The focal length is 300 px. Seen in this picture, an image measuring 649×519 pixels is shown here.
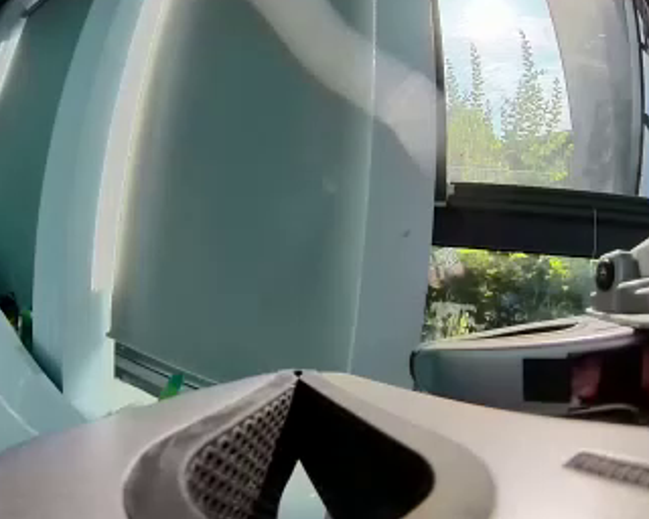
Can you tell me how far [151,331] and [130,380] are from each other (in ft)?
1.05

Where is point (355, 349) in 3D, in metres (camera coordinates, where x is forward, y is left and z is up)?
(0.426, -0.045, -0.127)

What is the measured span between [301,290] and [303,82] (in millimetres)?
466

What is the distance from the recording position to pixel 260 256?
66.7 centimetres

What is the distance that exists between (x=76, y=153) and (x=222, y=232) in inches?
20.66

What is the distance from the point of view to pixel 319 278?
62.4cm

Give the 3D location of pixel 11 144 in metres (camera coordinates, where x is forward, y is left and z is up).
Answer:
(1.136, 1.759, 0.607)

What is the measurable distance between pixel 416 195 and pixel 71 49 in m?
1.75

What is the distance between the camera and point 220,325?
0.71 meters

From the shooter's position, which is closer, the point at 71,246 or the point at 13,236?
the point at 71,246

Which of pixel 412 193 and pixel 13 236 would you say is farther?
pixel 13 236

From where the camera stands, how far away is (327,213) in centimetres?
61.5

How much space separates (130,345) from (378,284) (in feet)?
2.62

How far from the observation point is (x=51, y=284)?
28.00 inches

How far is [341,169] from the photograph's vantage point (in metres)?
0.60

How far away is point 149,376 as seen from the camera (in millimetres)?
935

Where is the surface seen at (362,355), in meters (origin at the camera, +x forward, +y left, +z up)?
(0.423, -0.053, -0.134)

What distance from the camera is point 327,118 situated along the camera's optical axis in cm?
60.6

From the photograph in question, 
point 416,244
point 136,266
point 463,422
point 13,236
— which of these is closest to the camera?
point 463,422

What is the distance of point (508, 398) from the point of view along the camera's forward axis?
12.4cm

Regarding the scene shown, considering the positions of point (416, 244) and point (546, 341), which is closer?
point (546, 341)

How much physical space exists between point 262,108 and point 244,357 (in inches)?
23.27

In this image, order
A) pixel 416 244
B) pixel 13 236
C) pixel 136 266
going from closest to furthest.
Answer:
pixel 416 244
pixel 136 266
pixel 13 236
